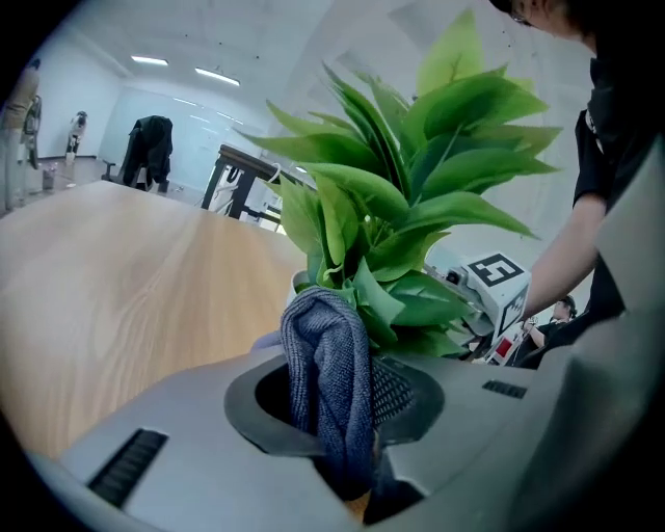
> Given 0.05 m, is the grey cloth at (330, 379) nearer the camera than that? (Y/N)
N
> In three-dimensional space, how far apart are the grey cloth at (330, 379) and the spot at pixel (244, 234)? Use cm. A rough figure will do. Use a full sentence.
Taking depth into account, the grey cloth at (330, 379) and the spot at pixel (244, 234) are 50 cm apart.
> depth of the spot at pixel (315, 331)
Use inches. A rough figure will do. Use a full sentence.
The spot at pixel (315, 331) appears at a camera distance of 3 in.
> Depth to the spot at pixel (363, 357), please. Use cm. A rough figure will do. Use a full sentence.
The z-distance from the camera to the spot at pixel (363, 357) is 8 cm.
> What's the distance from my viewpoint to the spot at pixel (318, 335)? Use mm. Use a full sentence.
The distance between the lens and the spot at pixel (318, 335) is 85 mm.
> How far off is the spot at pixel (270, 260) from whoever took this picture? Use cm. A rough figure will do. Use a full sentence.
The range from the camera to the spot at pixel (270, 260) is 39 cm.
